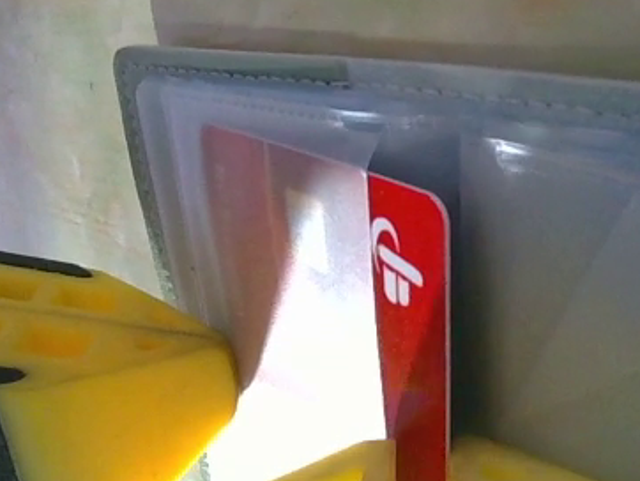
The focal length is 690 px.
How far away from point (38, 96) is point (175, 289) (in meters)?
0.074

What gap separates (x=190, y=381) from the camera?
121 millimetres

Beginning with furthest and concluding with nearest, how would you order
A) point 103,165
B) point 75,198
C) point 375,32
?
point 75,198
point 103,165
point 375,32

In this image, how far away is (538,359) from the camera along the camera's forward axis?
8.1 cm

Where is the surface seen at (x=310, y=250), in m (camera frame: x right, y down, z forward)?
(-0.001, 0.001, 0.105)

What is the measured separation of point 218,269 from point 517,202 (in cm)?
6.7

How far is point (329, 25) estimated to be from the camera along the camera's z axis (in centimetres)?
9.4

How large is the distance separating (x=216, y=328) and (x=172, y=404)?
20 mm

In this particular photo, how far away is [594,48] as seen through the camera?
0.066m

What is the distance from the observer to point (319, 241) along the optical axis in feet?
0.335

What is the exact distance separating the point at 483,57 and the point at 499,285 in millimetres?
27

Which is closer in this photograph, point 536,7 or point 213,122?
point 536,7

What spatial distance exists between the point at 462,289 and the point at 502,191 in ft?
0.052

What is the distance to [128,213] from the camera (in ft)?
0.542

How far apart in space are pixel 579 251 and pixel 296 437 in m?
0.072

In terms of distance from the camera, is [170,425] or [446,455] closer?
[446,455]

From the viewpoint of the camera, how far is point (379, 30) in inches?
3.45

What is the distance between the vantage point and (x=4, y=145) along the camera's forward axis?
0.708 ft

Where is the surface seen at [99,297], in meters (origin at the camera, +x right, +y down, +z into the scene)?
(-0.040, 0.010, 0.135)

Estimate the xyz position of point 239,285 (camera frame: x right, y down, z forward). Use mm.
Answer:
(-14, 8, 124)

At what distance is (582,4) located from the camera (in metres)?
0.066

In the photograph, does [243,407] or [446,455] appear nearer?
[446,455]

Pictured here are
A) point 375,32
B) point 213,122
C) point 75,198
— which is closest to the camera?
point 375,32
